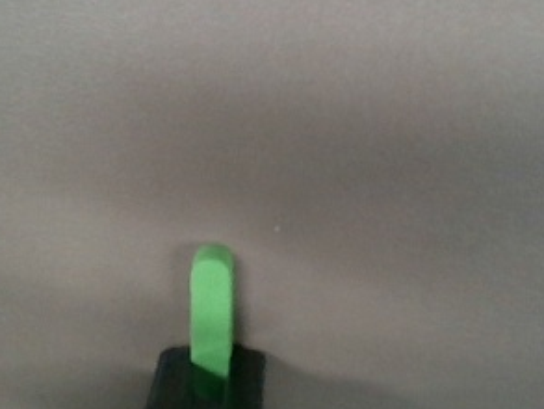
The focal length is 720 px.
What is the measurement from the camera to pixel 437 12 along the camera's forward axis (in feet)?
0.452

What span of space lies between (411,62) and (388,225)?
3.4 cm

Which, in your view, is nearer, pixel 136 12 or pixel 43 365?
pixel 136 12

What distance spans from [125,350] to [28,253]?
3.0cm

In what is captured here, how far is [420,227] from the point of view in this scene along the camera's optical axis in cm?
15.1

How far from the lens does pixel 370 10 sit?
13.8 cm

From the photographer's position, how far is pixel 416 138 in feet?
0.477

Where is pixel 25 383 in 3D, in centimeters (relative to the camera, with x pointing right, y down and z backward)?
(-5.5, 4.0, -16.4)

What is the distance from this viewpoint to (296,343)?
0.160 meters

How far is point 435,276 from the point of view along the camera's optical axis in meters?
0.154

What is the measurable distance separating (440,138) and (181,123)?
0.173 ft

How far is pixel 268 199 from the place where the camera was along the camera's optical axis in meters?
0.150

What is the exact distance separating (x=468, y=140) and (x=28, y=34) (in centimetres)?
9.1

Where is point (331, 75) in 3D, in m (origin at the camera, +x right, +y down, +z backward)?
(0.012, -0.026, -0.142)

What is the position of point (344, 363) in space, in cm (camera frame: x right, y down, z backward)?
(1.6, 3.4, -16.1)

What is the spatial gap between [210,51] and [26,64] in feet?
0.123

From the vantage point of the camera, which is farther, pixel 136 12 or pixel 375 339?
pixel 375 339

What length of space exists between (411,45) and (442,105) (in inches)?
0.54

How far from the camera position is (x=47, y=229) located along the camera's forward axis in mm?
153

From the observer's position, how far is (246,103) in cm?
14.4
